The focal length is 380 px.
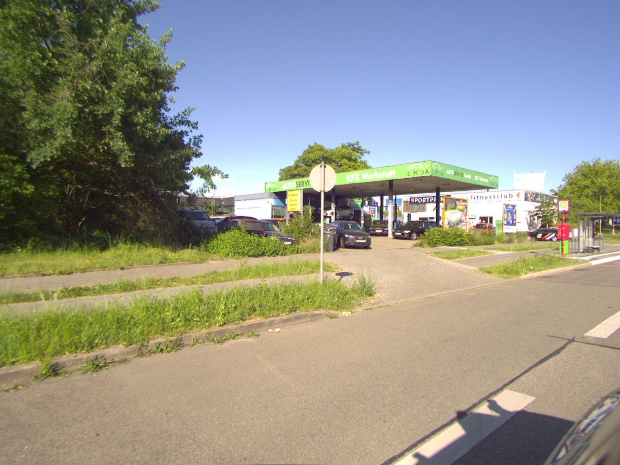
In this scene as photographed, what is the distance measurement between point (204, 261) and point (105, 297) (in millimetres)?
6310

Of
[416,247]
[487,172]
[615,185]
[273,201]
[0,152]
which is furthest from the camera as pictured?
[615,185]

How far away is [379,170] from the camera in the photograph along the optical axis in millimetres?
31857

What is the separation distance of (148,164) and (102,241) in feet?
12.1

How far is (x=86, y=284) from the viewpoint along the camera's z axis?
8.34m

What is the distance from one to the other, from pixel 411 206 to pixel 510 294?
26430 mm

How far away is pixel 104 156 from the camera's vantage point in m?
15.0

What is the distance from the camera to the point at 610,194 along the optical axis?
274 feet

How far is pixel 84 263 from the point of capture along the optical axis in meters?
10.3

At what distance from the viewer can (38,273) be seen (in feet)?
29.5

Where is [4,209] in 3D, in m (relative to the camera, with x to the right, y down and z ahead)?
(-8.85, -0.65, 10.55)

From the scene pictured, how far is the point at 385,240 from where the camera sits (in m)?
29.1

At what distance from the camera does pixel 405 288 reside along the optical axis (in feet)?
32.8

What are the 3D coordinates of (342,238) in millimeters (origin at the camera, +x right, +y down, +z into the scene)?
(1925, 356, 23442)

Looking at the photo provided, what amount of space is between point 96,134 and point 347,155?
172ft

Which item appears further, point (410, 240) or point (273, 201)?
point (273, 201)

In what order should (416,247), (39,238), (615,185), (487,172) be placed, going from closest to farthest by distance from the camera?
(39,238) → (416,247) → (487,172) → (615,185)

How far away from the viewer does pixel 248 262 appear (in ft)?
45.3

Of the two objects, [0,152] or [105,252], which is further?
[105,252]

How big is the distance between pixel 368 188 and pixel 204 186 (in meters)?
26.3

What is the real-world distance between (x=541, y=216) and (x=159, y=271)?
5428cm

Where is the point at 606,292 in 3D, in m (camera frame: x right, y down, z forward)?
(7.34, 1.43, 10.13)
